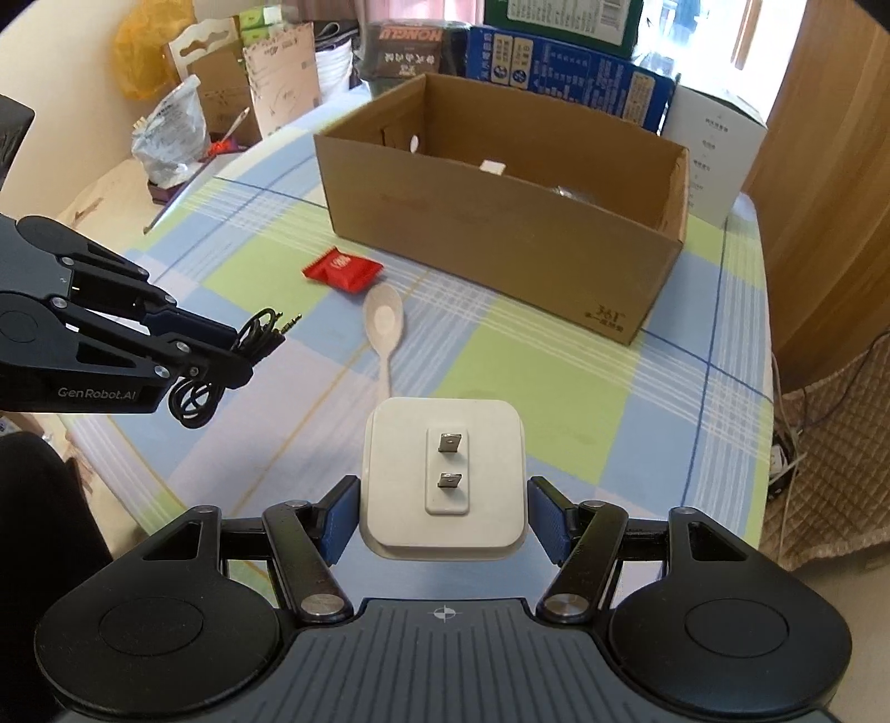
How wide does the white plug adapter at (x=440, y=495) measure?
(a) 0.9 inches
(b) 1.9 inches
b

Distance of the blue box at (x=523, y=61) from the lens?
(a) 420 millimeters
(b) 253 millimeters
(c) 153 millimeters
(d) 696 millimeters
a

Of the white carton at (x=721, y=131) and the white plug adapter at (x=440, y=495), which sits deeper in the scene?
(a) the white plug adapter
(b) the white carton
b

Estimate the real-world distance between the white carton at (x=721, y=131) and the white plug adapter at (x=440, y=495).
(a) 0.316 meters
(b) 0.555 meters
b

